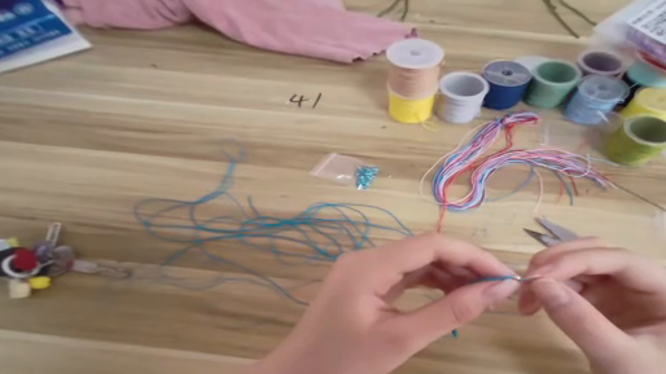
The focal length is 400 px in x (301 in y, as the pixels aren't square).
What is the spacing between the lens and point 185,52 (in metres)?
0.54

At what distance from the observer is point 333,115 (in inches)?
17.42

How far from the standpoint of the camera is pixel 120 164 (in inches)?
17.08

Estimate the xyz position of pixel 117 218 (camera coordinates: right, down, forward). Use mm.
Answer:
(-188, 41, 392)

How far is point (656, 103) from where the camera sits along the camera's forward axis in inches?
14.37

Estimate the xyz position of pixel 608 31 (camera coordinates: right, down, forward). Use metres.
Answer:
(0.235, -0.173, 0.345)

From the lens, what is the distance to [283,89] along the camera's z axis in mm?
479

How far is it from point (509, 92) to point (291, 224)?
10.79 inches

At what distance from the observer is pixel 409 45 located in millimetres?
380

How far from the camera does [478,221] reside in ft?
1.11

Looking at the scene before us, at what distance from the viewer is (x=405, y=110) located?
0.41 m

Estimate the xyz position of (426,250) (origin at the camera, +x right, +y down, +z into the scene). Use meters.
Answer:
(0.041, 0.037, 0.168)

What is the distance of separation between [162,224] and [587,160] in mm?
403

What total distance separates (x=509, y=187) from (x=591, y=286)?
185mm

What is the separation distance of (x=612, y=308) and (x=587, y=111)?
0.30 metres

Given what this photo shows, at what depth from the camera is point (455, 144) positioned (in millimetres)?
402

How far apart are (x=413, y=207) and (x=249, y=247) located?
14.9 cm

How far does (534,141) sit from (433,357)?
0.941ft
